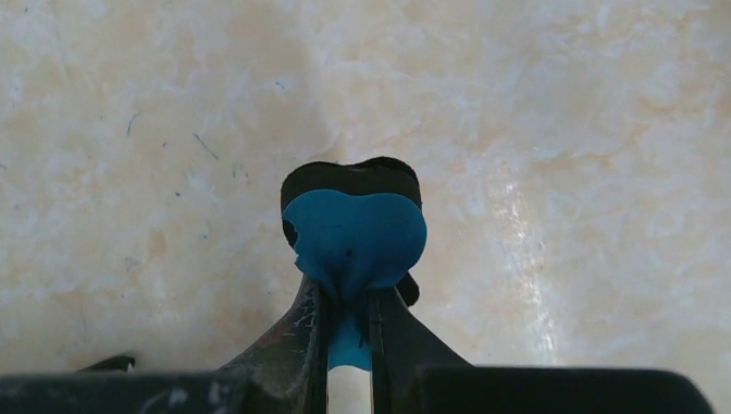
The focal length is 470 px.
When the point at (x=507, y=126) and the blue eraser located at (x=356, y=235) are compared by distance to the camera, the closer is the blue eraser located at (x=356, y=235).
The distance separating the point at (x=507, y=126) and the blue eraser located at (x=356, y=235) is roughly 0.22 m.
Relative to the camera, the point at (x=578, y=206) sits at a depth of 0.30 m.
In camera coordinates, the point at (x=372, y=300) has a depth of 0.11 m.
